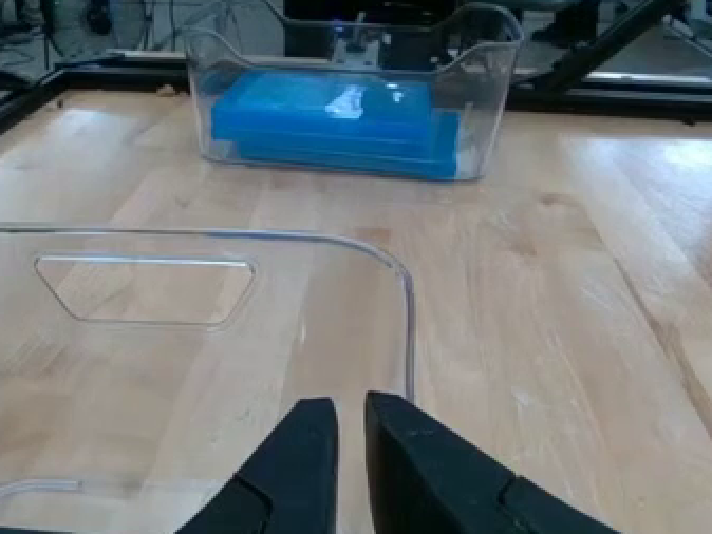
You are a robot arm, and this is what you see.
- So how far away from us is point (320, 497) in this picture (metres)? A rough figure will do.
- 0.07 m
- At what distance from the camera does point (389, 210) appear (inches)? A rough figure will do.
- 21 in
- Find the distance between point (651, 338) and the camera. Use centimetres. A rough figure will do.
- 39 cm
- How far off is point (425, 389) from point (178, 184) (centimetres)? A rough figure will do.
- 30 cm
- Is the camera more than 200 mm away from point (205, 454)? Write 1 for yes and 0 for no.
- 1
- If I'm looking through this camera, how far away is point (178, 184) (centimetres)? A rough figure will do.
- 55 cm
